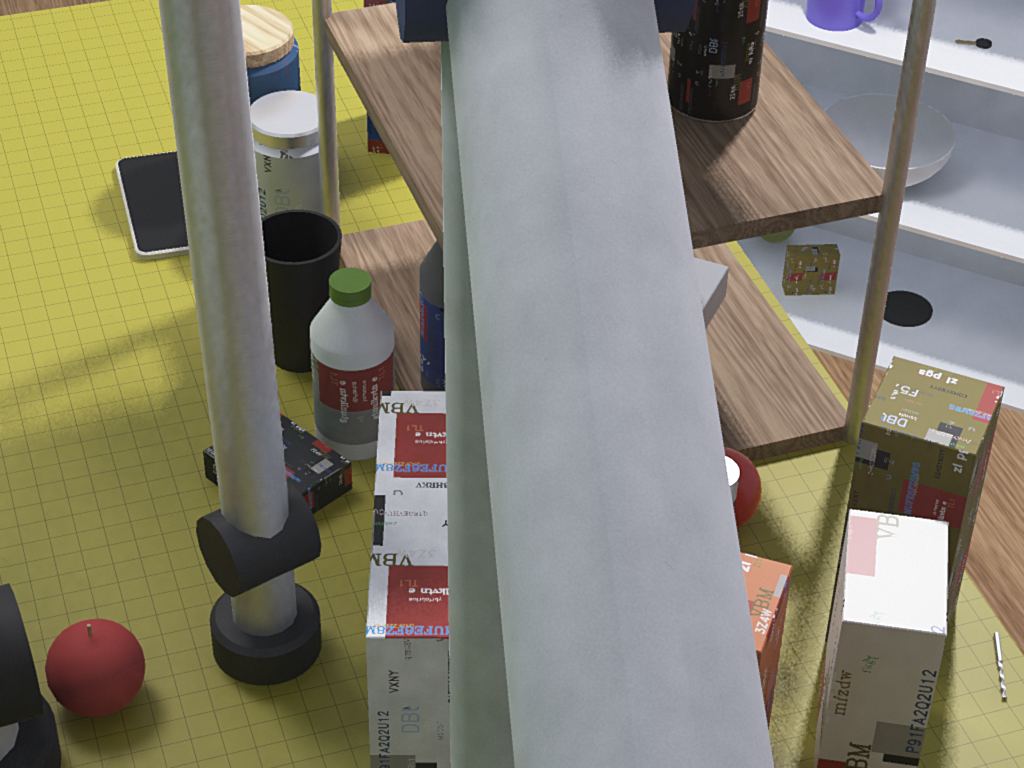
Operator: In this image, which is closer: the box @ x=883, y=642 or the cup @ x=298, y=279?
Robot: the box
Operator: In this image, which is closer: the point at x=149, y=395 or the point at x=991, y=210?
Robot: the point at x=149, y=395
Operator: In this image, which is closer: the point at x=248, y=43 or the point at x=465, y=363?
Robot: the point at x=465, y=363
Operator: In this image, which is closer: the point at x=539, y=162 or the point at x=76, y=266?
Robot: the point at x=539, y=162
Operator: i need the depth for the point at x=379, y=238
In metres, please.
Robot: around 1.75 m
Operator: What distance is there between the cup @ x=298, y=279 and the box @ x=883, y=642, in metres?
Robot: around 0.56 m
Operator: What's the straight distance from the point at x=248, y=43 over to the point at x=465, y=363, in metres?
Robot: around 0.93 m
